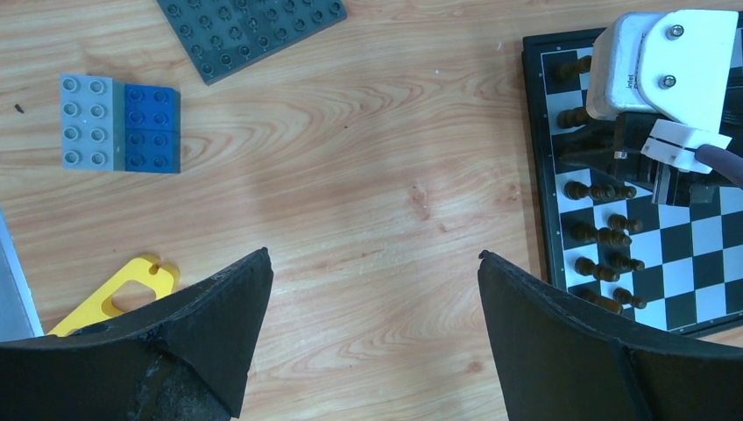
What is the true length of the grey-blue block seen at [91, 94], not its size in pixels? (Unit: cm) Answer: Roughly 6.2 cm
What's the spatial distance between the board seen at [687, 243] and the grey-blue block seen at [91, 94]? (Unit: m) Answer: Roughly 0.529 m
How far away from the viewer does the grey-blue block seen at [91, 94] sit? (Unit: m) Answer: Roughly 0.254 m
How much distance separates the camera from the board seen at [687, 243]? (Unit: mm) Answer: Roughly 374 mm
